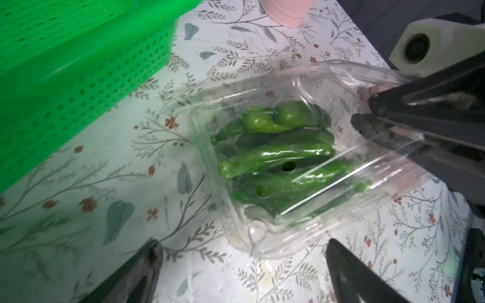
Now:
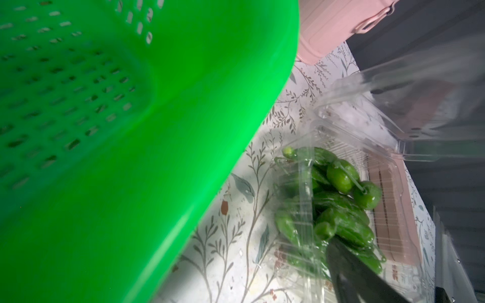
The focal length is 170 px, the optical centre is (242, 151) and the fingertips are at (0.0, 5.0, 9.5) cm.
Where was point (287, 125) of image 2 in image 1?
[266, 72]
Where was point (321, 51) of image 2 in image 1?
[297, 12]
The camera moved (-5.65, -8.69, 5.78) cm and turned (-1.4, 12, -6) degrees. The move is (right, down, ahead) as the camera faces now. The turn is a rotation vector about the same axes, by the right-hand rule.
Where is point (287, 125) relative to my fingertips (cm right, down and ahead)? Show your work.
Same point in image 1: (266, 72)
Lens distortion: small, but non-square pixels can throw off triangulation
Estimated depth ≈ 19.7 cm
Right of the camera ≈ 5.2 cm
Down from the camera ≈ -2.8 cm
Offset = (right, down, depth) − fingertips = (5.2, -2.8, 19.7) − (0.0, 5.0, 9.5) = (5.2, -7.8, 10.2) cm
Between the fingers? no
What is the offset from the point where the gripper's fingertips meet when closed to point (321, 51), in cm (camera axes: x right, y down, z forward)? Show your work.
Same point in image 1: (297, 12)
Lens distortion: small
With the camera's turn undone = (297, 12) rotated by (1.4, -12, 6) degrees = (274, 17)
Shift in x = 274 − 321 = -47 px
Pixels from centre = 274 − 242 = 32 px
Depth = (focal length × move right − pixels from centre × move ahead) ÷ shift = (170 × (-5.65) − 32 × 5.78) ÷ (-47) = (-960.5 − 184.96) ÷ (-47) = -1145.46 ÷ (-47) = 24.4 cm
Right of the camera ≈ 11.4 cm
Down from the camera ≈ -13.4 cm
Offset = (right, down, depth) − fingertips = (11.4, -13.4, 24.4) − (0.0, 5.0, 9.5) = (11.4, -18.4, 14.9) cm
Between the fingers? no
